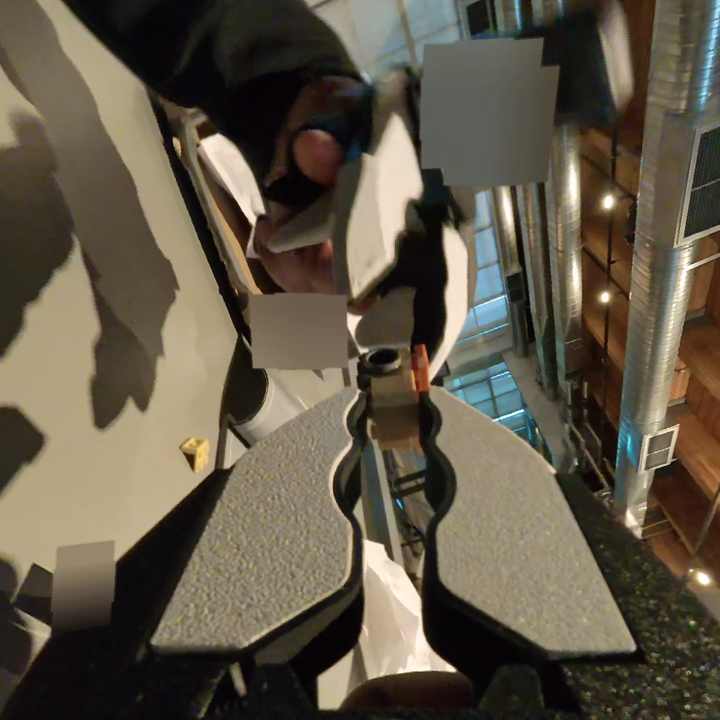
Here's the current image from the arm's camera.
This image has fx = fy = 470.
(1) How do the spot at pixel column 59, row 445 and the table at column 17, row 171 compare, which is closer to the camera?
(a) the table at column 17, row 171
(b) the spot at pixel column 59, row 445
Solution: (b) the spot at pixel column 59, row 445
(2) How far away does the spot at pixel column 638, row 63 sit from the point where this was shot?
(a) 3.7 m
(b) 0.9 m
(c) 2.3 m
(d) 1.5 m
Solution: (a) 3.7 m
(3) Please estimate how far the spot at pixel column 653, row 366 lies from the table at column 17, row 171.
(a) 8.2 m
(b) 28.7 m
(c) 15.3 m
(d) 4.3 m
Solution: (d) 4.3 m
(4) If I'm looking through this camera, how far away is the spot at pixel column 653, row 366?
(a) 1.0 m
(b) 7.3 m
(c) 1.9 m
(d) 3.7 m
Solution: (d) 3.7 m
